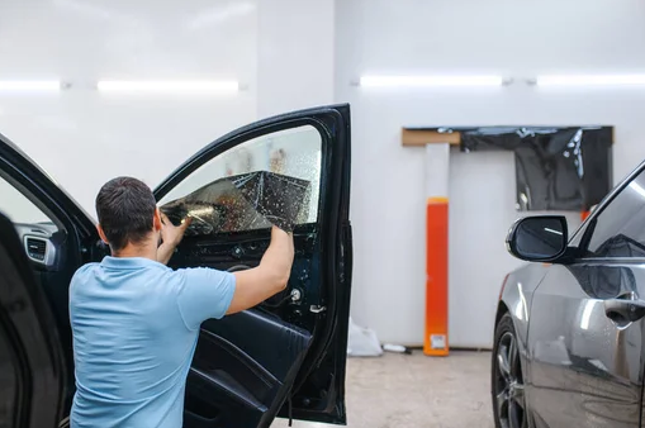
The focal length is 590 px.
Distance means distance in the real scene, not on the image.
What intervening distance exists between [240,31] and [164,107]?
1150mm

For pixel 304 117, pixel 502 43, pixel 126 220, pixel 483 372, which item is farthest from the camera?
pixel 502 43

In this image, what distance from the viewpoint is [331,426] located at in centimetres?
374

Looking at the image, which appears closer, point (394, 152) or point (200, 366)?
point (200, 366)

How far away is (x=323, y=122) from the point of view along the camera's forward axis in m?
2.23

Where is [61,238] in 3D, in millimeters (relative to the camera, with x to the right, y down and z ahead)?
(-1080, 102, 2407)

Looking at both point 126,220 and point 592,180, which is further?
point 592,180

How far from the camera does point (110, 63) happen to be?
6.35 metres

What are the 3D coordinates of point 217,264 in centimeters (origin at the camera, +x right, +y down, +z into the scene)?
(-43, 20, 238)

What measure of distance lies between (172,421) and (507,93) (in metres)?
5.51

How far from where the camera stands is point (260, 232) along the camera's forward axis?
91.0 inches

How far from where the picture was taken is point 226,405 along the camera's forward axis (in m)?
2.31

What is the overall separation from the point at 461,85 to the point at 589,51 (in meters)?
1.35

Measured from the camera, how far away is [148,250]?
1.65 metres

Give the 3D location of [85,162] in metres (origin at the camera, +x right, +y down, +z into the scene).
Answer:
(-2.59, -0.56, 6.37)

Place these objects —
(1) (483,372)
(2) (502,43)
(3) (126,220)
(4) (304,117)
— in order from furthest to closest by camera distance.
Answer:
(2) (502,43) > (1) (483,372) > (4) (304,117) > (3) (126,220)

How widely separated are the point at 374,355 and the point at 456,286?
1.17m

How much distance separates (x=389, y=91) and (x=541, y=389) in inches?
172

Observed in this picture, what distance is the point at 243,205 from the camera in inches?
90.1

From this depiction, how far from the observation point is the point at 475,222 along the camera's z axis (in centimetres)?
624

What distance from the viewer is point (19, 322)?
3.49 ft

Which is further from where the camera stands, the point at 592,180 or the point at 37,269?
the point at 592,180

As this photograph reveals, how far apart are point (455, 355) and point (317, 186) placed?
14.1ft
